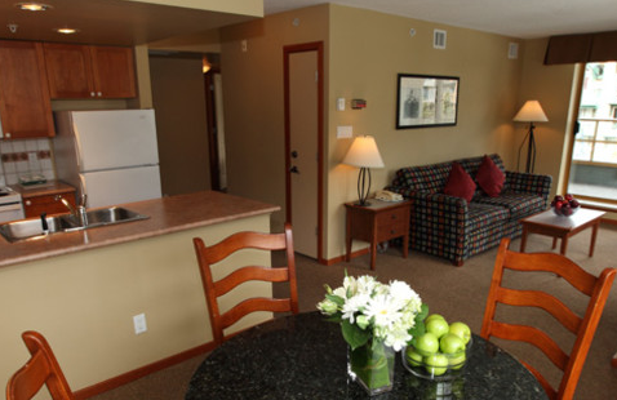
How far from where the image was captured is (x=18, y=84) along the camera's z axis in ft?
13.7

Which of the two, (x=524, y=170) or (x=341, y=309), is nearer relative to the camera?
(x=341, y=309)

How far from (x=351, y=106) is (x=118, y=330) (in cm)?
303

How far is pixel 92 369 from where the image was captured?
261 centimetres

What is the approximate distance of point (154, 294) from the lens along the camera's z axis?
9.27 ft

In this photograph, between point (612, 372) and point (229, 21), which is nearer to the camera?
point (612, 372)

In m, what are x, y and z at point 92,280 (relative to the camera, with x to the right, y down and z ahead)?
(-1.19, 0.45, 2.57)

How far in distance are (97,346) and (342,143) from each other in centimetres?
294

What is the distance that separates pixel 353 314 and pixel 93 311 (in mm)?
1921

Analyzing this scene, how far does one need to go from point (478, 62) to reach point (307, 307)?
4.19 meters

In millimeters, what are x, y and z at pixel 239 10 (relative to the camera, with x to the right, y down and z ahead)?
(-436, -1170, 3132)

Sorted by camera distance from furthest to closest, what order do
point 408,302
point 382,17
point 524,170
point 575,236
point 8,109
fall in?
point 524,170
point 575,236
point 382,17
point 8,109
point 408,302

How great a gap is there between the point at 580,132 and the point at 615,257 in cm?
237

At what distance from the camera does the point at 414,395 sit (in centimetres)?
133

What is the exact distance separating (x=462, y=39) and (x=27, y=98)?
470 cm

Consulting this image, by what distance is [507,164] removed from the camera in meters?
7.16

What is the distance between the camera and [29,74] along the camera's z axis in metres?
4.22

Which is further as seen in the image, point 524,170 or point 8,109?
point 524,170

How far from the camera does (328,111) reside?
179 inches

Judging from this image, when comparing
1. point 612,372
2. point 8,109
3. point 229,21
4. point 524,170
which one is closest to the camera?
point 612,372

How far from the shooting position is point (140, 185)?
14.9 ft

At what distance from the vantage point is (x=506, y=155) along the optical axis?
7116 mm

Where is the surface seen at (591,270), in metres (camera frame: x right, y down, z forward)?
(2.82, 0.71, 4.72)
